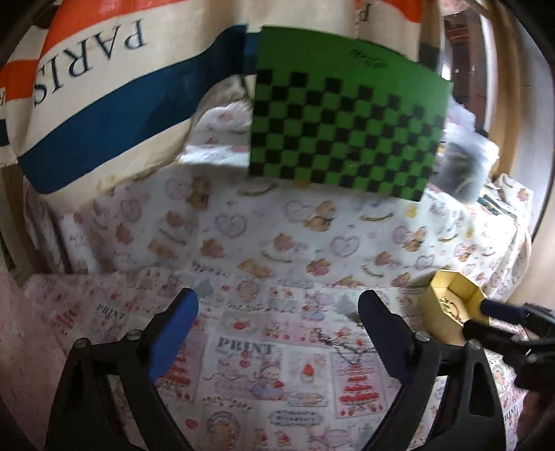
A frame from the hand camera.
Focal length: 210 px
more distant: pixel (x=325, y=261) or pixel (x=402, y=151) = Pixel (x=325, y=261)
pixel (x=298, y=305) depth value = 234mm
distant one of pixel (x=390, y=228), pixel (x=314, y=343) = Pixel (x=390, y=228)
camera-to-patterned tablecloth at (x=312, y=222) distance = 223mm
est. distance pixel (x=390, y=228) to the patterned tablecloth at (x=312, y=222) = 94mm
more distant: pixel (x=238, y=375) or pixel (x=304, y=63) = Pixel (x=238, y=375)
